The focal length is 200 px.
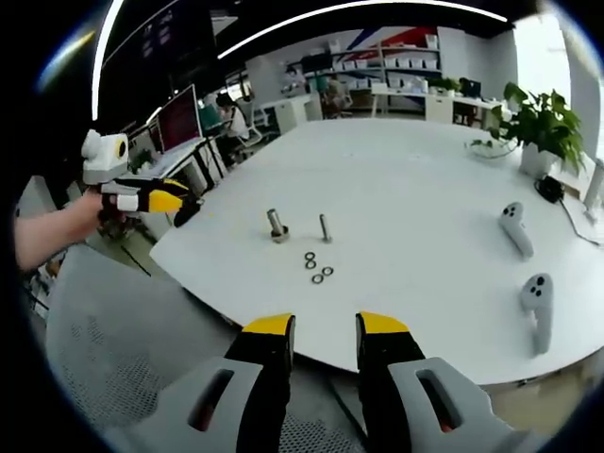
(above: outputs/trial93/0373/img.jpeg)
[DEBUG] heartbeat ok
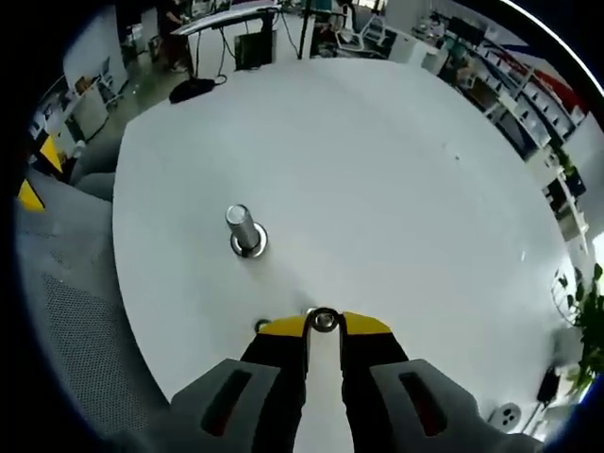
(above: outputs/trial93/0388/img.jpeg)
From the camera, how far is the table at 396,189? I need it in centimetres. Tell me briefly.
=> Depth: 25.3 cm.
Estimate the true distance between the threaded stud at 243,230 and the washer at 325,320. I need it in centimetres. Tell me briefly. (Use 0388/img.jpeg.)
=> approx 8.6 cm
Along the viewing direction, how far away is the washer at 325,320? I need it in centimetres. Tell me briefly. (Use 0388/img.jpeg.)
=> It's roughly 11.8 cm from the lens.
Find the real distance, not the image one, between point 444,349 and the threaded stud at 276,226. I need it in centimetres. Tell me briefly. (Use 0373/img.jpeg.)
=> They're about 34.3 cm apart.
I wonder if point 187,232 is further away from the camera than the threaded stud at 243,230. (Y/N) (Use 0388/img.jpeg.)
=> Y
